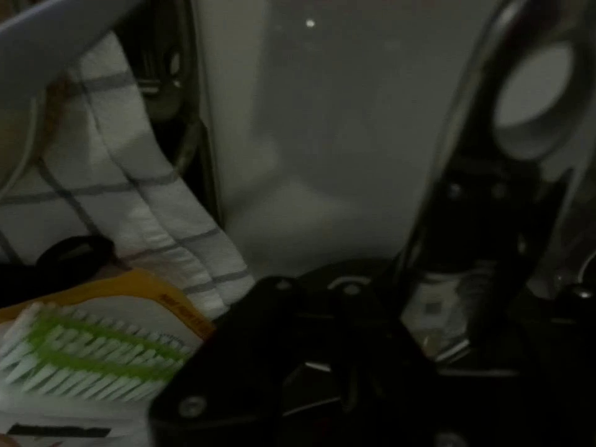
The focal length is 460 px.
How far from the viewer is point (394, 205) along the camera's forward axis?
0.237m

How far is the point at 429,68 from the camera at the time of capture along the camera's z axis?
0.185 m

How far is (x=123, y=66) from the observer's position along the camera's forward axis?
0.477 ft

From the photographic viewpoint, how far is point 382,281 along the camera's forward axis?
0.134 meters

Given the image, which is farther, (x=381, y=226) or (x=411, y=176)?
(x=381, y=226)

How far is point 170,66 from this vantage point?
0.188 m

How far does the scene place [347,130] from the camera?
0.205 metres

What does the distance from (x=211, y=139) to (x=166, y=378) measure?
11.4 cm

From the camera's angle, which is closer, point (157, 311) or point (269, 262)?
point (157, 311)

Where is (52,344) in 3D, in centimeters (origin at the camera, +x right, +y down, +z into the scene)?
(-9.5, 4.7, 18.5)

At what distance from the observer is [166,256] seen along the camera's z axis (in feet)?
0.667

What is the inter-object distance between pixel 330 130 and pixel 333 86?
2.1cm

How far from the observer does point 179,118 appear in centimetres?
18.8

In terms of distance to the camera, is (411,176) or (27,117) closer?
(27,117)

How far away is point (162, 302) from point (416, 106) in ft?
0.473

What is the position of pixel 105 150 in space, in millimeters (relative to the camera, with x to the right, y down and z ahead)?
(-64, -25, 159)

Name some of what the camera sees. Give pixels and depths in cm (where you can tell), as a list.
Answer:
- black-and-steel handle (488,205)
- checked cloth (153,198): 17.6 cm

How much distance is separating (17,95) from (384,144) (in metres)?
0.148
